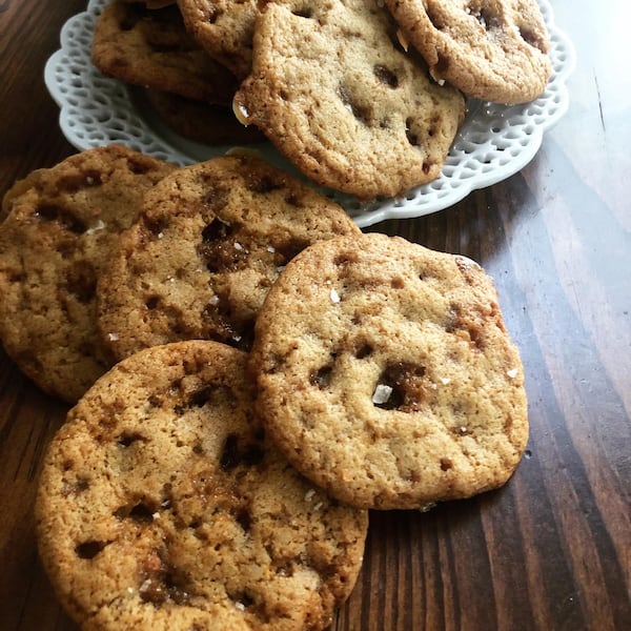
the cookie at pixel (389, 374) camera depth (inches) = 11.9
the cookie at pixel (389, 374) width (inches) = 3.1
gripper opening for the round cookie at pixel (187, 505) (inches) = 3.1
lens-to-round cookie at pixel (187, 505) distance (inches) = 11.2
